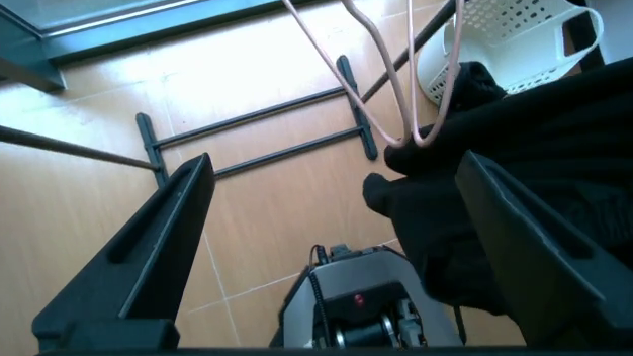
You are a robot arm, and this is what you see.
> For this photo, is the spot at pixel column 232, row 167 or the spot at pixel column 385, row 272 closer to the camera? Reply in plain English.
The spot at pixel column 385, row 272, by the look of it.
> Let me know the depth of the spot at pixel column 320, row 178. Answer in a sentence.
The spot at pixel column 320, row 178 sits about 1.21 meters away.
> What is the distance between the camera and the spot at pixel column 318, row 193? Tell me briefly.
Maybe 1.21 meters.
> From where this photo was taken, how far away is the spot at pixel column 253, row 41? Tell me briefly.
Maybe 1.20 meters.
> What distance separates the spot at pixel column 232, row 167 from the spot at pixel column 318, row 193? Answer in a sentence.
They're about 0.32 meters apart.
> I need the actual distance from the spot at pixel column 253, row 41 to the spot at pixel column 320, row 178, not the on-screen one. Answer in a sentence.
I'd say 0.56 meters.
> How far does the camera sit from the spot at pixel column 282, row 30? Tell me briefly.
Roughly 1.21 meters.
